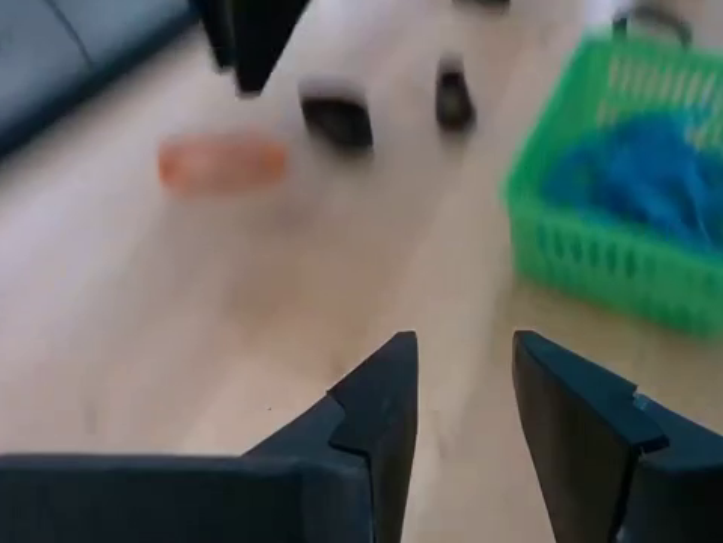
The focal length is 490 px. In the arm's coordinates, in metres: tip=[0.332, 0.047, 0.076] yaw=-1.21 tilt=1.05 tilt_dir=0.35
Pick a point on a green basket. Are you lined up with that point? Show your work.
Green basket: pixel (607, 263)
Spot straight below the gripper: (445, 486)
Gap right in the picture ≈ 0.065 m
Gap up in the picture ≈ 0.074 m
Picture right, in the arm's axes = (cos(yaw), sin(yaw)) = (cos(-1.21), sin(-1.21)) = (0.353, -0.936)
Picture up, in the arm's axes = (-sin(yaw), cos(yaw)) = (0.936, 0.353)
Move = gap right × picture right + gap up × picture up = 0.065 × (0.353, -0.936) + 0.074 × (0.936, 0.353) = (0.092, -0.035) m
New position = tip + move = (0.332, 0.047) + (0.092, -0.035) = (0.424, 0.012) m
Length of the move = √(0.092² + (-0.035)²) = 0.098 m
Lined up (within 0.02 m)? 0.098 ≥ 0.02, so no
